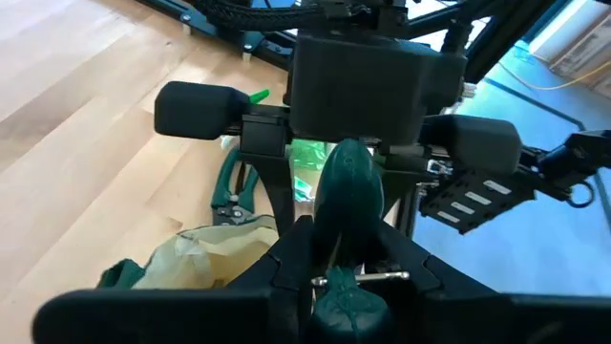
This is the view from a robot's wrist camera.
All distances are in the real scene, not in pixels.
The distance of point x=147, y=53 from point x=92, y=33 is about 8.2 centimetres.
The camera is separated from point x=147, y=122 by 39.5 centimetres.
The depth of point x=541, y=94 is 257.2 centimetres.
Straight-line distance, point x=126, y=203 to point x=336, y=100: 31.7 centimetres.
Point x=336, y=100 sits 10.2 centimetres from the camera.
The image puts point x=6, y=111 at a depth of 35.3 centimetres.
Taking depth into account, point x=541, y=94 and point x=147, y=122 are 313.5 centimetres apart.
